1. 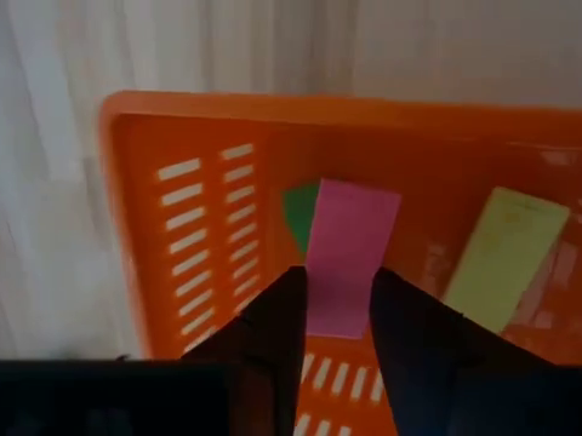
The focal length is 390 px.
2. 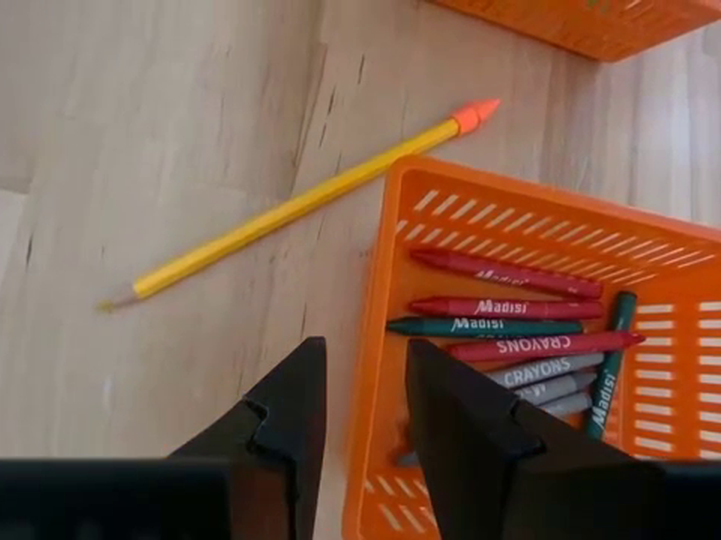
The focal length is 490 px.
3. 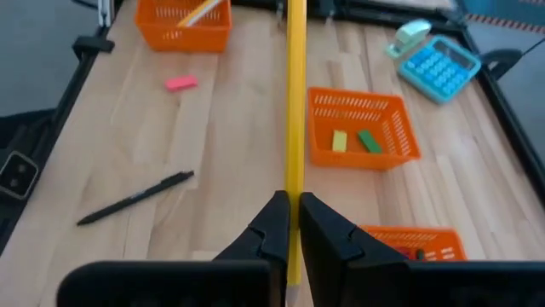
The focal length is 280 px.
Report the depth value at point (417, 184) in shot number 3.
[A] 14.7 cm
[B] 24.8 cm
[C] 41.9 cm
C
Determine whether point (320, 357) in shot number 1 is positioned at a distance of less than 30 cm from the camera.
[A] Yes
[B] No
A
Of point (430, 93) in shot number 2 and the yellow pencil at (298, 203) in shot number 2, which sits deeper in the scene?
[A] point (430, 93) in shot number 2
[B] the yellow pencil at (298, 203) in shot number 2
A
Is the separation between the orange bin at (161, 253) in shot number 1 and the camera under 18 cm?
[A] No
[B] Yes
B
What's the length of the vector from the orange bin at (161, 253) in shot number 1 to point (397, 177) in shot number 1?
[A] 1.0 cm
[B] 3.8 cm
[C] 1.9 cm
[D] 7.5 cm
D
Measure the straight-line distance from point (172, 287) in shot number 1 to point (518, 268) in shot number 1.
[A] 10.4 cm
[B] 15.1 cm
A
